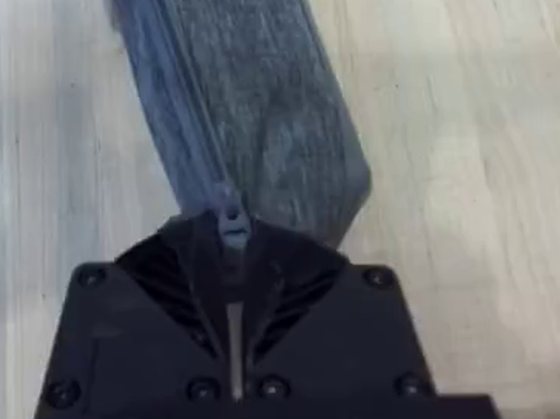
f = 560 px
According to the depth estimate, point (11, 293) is 273 mm from the camera.
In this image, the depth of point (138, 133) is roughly 283 mm.
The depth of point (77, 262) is 273 mm.
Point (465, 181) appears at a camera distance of 263 mm.
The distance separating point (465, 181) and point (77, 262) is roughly 188 mm.
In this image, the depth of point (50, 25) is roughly 301 mm.
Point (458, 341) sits 250 mm from the camera.
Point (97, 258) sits 272 mm from the camera.
